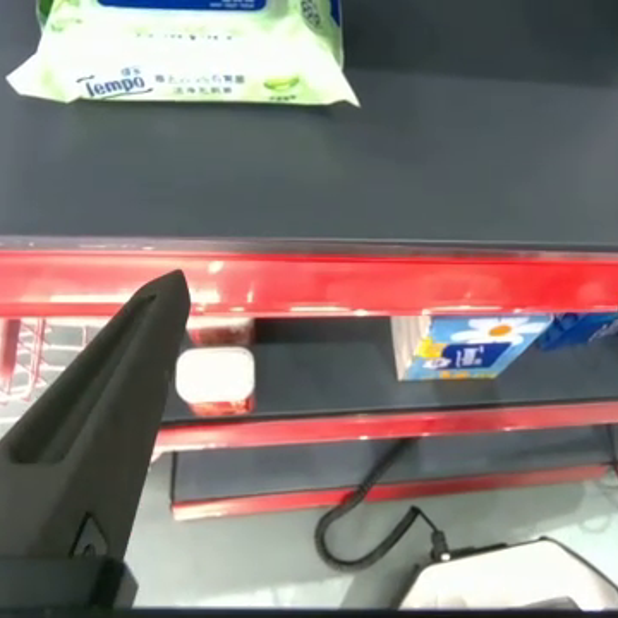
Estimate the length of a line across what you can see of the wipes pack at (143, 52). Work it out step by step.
Physical span ~ 17.5 cm
Endpoints: (36, 52), (342, 52)
Span in the image = 342 - 36 = 306 px
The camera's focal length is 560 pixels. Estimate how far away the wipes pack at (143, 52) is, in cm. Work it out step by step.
Depth = focal length * physical span / span in the image = 560 * 17.5 / 306 = 32.0 cm
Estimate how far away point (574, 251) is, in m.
0.357
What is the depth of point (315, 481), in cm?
108.0
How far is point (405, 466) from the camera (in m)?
1.126
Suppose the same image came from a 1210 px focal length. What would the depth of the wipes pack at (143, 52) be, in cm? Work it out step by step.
Depth = focal length * physical span / span in the image = 1210 * 17.5 / 306 = 69.2 cm
